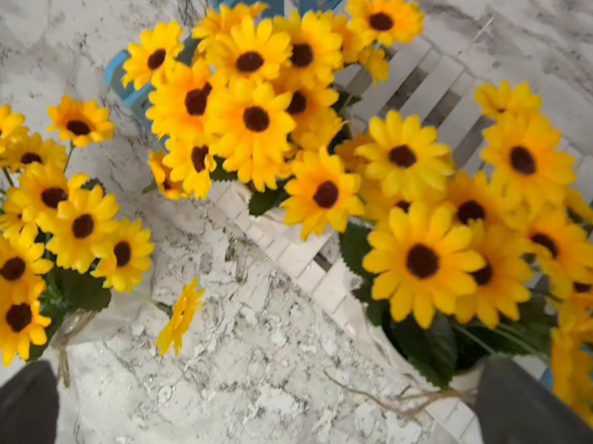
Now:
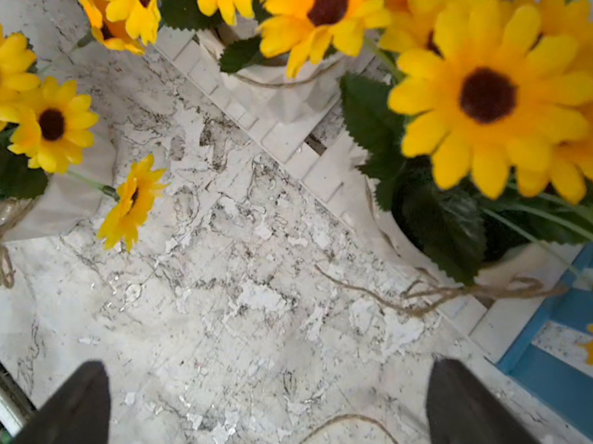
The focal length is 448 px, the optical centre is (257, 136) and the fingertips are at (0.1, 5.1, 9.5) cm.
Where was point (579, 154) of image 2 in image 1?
[493, 295]
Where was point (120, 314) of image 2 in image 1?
[152, 414]
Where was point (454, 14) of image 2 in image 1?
[399, 210]
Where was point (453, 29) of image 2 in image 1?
[399, 220]
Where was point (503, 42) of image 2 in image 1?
[430, 228]
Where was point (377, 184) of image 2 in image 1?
[367, 306]
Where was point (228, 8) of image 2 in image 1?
[258, 180]
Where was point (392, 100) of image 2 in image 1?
[364, 263]
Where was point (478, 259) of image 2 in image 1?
[452, 367]
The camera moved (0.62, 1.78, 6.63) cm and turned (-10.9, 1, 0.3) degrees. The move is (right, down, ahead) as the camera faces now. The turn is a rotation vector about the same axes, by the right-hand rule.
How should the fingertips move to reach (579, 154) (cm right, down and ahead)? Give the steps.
Match in image 1: (493, 295)
Lens distortion: small
With the camera's turn undone = (493, 295) rotated by (10.9, -1, -0.3) degrees = (473, 202)
Parallax in x = 473 - 579 = -106 px
Pixels from centre = 473 - 257 = 216 px
Depth = (focal length · move right - pixels from centre · move ahead) / parallax = (448 · 0.62 - 216 · 6.63) / (-106) = (277.76 - 1432.08) / (-106) = -1154.32 / (-106) = 10.9 cm
Right of the camera = (x - centre x) · depth / focal length = (579 - 257) · 10.9 / 448 = 7.8 cm
Down from the camera = (y - centre y) · depth / focal length = (154 - 136) · 10.9 / 448 = 0.4 cm
From the fingertips = (right, down, depth) - fingertips = (7.8, 0.4, 10.9) - (0.1, 5.1, 9.5) = (7.7, -4.7, 1.4) cm
Between the fingers? no
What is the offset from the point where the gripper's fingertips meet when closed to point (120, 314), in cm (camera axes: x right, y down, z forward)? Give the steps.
Match in image 1: (152, 414)
Lens distortion: small
With the camera's turn undone = (152, 414) rotated by (10.9, -1, -0.3) degrees = (155, 309)
Parallax in x = 155 - 120 = 35 px
Pixels from centre = 155 - 257 = -102 px
Depth = (focal length · move right - pixels from centre · move ahead) / parallax = (448 · 0.62 - (-102) · 6.63) / 35 = (277.76 - (-676.26)) / 35 = 954.02 / 35 = 27.3 cm
Right of the camera ≈ -8.4 cm
Down from the camera ≈ 10.2 cm
From the fingertips = (right, down, depth) - fingertips = (-8.4, 10.2, 27.3) - (0.1, 5.1, 9.5) = (-8.5, 5.1, 17.8) cm
Between the fingers? no
